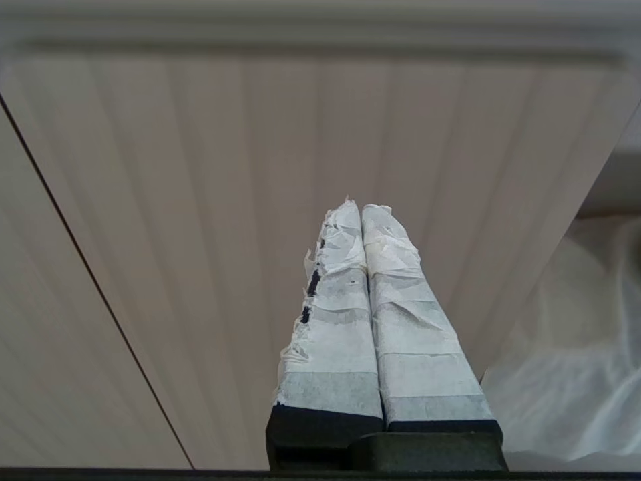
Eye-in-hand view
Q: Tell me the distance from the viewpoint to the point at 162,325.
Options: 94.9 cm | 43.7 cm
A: 43.7 cm
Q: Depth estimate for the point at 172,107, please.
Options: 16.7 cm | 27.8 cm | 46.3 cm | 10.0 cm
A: 27.8 cm
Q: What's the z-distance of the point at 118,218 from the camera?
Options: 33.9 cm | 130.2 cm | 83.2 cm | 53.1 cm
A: 33.9 cm
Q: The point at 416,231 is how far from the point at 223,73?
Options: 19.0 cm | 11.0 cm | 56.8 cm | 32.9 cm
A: 19.0 cm
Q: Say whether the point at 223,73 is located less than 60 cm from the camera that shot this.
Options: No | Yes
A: Yes
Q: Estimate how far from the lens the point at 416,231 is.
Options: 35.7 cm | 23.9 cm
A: 35.7 cm
